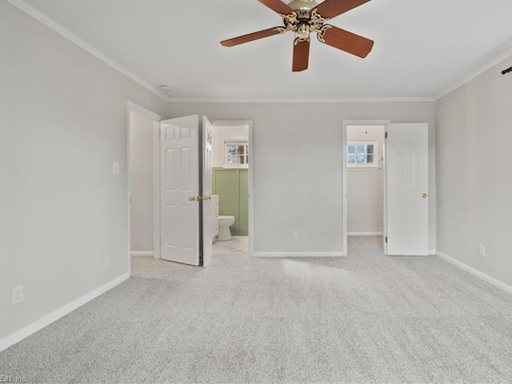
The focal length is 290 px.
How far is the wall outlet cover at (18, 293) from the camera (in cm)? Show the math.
Edge pixels: (17, 285), (17, 303)
Real size ≈ 12.6 cm
Size in the image = 303 − 285 = 18 px
Distance = focal length × real size / size in the image = 290 × 12.6 / 18 = 203.0 cm
